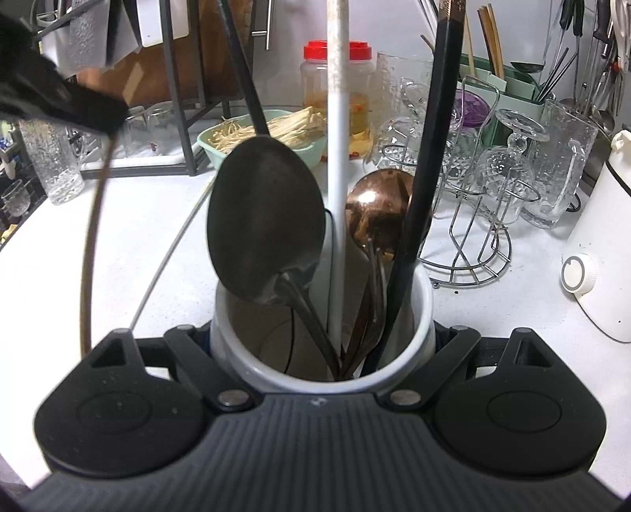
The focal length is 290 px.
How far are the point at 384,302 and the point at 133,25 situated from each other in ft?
1.431

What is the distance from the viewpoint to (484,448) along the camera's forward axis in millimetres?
37

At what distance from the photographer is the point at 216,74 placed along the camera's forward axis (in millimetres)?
356

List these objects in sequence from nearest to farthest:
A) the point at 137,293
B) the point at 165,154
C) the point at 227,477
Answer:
the point at 227,477 → the point at 137,293 → the point at 165,154

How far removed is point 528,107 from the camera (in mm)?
275

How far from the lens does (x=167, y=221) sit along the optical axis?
30.4 centimetres

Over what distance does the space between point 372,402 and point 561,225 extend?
1.403 feet

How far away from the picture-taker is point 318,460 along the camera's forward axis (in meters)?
0.039

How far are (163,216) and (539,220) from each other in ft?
1.545

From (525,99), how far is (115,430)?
0.446 m

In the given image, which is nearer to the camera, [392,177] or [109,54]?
[392,177]

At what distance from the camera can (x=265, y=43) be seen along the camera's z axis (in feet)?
1.098

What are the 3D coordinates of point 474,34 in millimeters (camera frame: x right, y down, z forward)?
(237, -319, 313)

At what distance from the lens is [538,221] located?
0.301 m

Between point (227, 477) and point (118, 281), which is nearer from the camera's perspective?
point (227, 477)

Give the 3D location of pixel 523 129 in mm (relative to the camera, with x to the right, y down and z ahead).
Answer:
(196, -108, 213)

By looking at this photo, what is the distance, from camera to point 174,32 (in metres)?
0.269

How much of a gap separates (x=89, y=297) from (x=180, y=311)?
0.113 m

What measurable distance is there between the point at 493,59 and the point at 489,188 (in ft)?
0.638

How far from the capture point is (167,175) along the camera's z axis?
380 millimetres

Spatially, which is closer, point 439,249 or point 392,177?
point 392,177

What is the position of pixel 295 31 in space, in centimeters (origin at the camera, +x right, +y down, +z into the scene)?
(-3.7, -32.8, 36.7)

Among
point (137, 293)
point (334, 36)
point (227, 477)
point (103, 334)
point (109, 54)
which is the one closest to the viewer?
point (227, 477)
